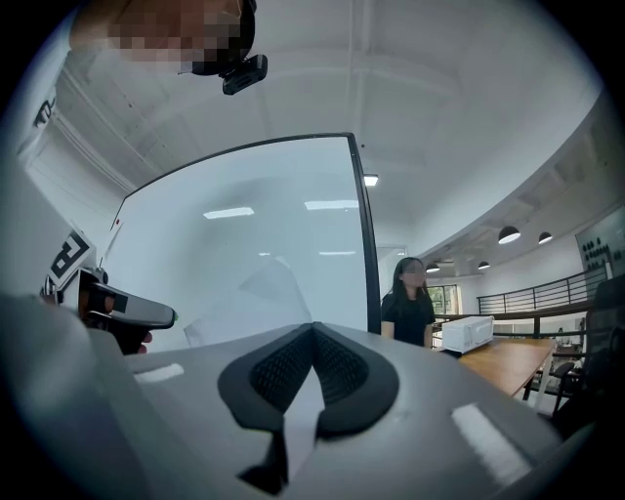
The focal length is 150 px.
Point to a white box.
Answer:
(470, 333)

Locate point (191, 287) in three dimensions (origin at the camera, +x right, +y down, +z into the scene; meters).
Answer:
(-0.235, 0.078, 0.235)

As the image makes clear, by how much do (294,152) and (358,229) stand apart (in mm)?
250

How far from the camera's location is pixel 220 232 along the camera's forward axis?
0.878 ft

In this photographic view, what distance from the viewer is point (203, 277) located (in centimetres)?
23.9

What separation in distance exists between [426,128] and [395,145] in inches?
23.50

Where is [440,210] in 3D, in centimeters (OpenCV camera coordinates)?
(220.1, -64.1, 202.6)

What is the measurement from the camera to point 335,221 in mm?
249

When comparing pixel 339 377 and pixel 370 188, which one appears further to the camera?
pixel 370 188

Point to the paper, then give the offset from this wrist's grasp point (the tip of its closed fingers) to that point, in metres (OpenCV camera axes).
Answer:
(270,285), offset (-0.060, 0.007, 0.116)

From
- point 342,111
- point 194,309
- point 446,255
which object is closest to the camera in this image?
point 194,309

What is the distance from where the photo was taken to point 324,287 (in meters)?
0.214

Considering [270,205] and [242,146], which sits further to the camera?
[242,146]

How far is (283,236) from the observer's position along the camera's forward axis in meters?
0.249

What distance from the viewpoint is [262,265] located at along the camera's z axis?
0.236 metres

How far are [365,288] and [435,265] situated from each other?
5.242m

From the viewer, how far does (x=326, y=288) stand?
0.701ft

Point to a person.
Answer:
[405, 304]

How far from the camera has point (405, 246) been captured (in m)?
2.927

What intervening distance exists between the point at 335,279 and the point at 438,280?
5.879 metres
